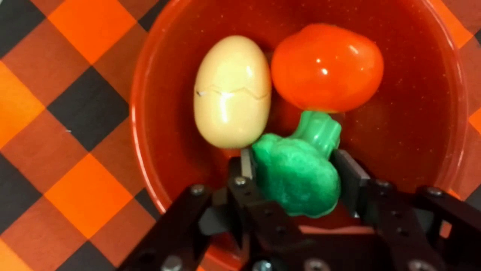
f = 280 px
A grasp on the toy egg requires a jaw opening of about 43 millimetres.
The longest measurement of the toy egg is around 63 millimetres.
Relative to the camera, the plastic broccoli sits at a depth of 144 millimetres.
